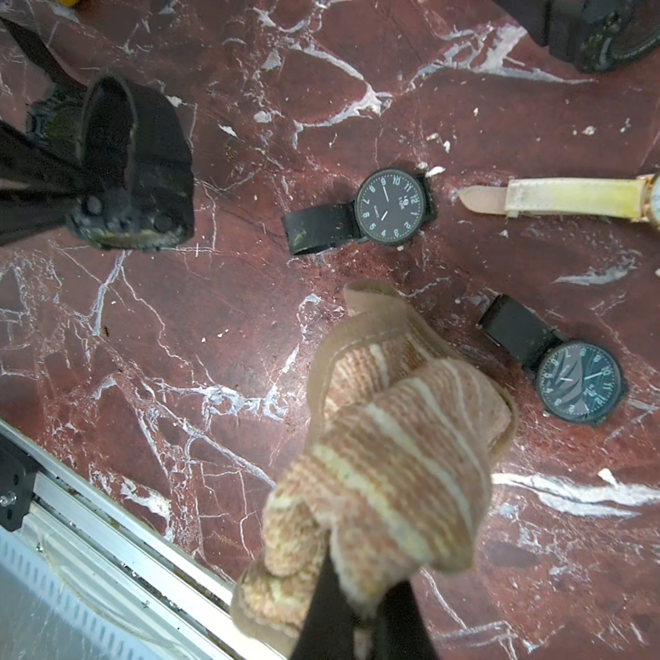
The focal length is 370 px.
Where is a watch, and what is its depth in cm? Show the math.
Location: (579, 383)
Edges: (477, 326), (617, 403)
Apparent size = √((617 - 477)² + (403 - 326)²) = 160 px
Real size ≈ 7.8 cm
Distance from the camera = focal length × real size / apparent size = 370 × 7.8 / 160 = 18.0 cm
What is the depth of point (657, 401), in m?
0.187
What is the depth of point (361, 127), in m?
0.223
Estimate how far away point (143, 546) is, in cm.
31.1
